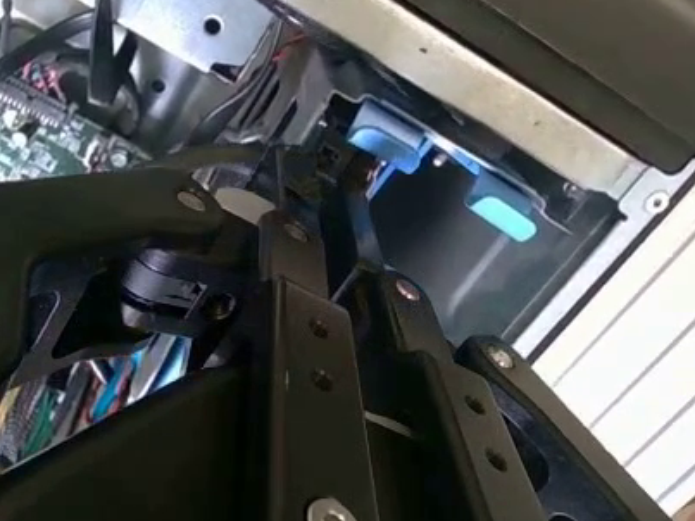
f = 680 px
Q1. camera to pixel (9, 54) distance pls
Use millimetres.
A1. 247

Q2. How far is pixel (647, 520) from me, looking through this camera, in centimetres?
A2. 9.6

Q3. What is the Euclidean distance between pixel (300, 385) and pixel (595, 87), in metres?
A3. 0.092

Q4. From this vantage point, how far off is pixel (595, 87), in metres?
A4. 0.137

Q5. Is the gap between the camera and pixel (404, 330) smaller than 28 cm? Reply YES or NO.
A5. YES

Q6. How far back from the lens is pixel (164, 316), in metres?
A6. 0.106

